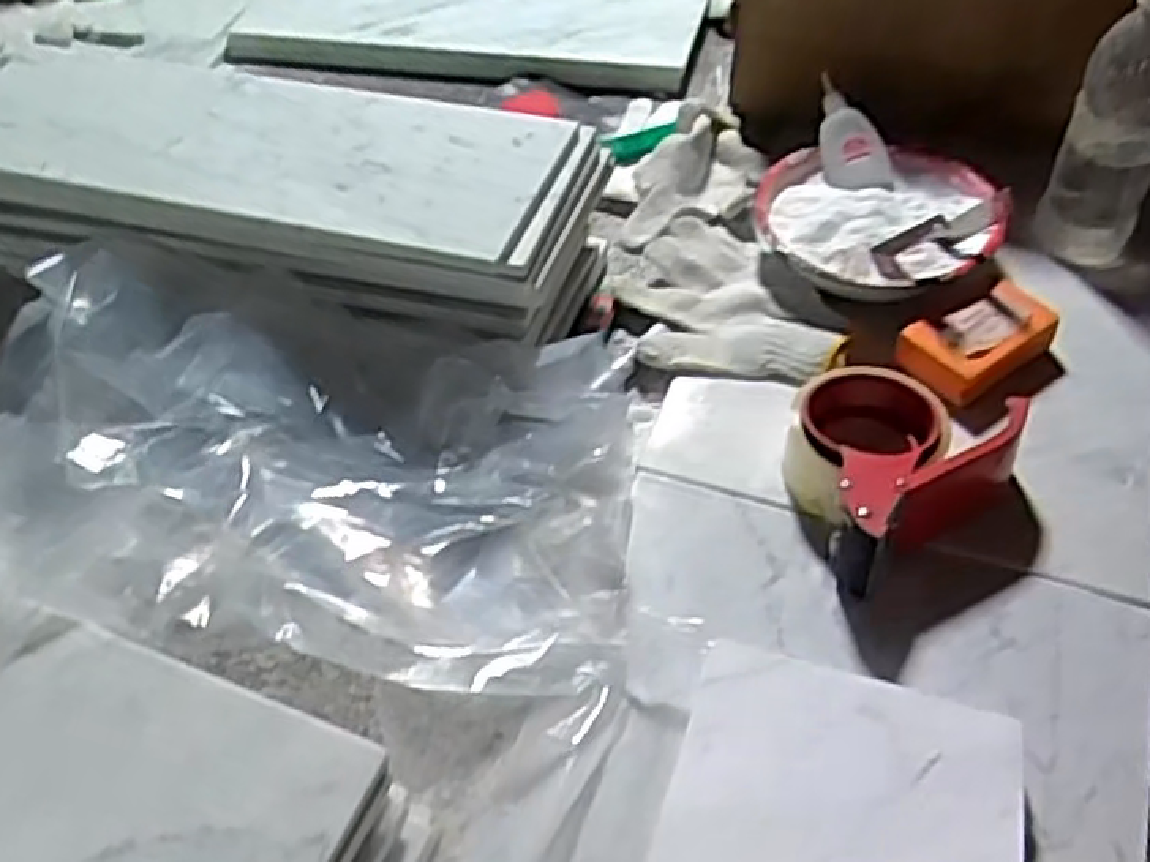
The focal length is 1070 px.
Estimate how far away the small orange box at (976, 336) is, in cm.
71.0
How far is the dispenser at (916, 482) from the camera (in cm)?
64.0
